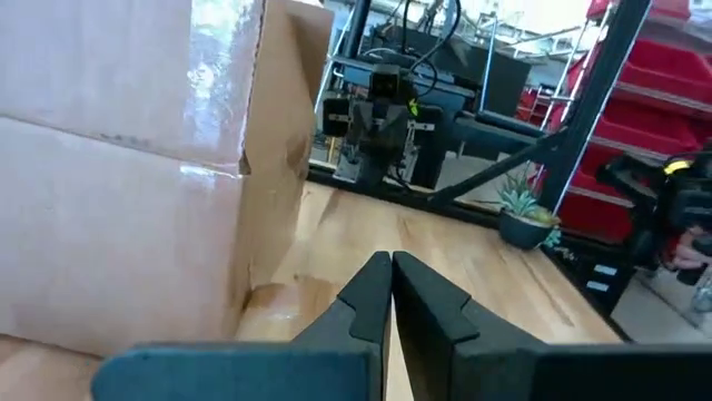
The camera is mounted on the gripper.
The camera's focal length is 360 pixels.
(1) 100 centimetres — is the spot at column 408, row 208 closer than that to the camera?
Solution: Yes.
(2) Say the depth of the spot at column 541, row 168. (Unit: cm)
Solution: Somewhere near 71.6 centimetres.
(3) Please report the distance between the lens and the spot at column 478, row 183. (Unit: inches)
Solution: It's roughly 28.5 inches from the lens.
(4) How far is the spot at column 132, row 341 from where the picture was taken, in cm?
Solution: Roughly 24.7 centimetres.
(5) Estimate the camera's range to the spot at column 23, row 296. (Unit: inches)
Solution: 9.3 inches or so.
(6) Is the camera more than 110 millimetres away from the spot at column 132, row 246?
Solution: Yes.
